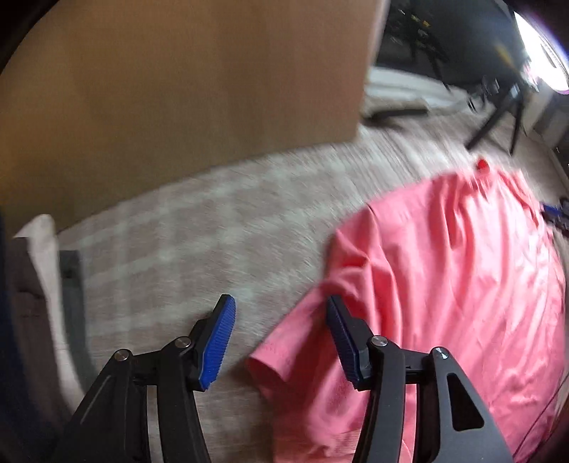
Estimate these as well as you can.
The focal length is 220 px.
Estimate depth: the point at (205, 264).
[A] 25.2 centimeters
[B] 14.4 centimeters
[B]

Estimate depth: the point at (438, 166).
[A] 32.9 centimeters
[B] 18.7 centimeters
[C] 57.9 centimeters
[B]

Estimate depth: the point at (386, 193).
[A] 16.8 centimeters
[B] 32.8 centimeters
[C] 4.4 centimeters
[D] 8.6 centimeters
[A]

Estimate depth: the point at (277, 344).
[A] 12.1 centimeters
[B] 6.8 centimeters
[A]

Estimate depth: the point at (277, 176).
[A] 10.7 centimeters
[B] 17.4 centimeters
[B]

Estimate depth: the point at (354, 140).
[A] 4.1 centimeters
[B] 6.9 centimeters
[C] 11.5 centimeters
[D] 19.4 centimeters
[D]

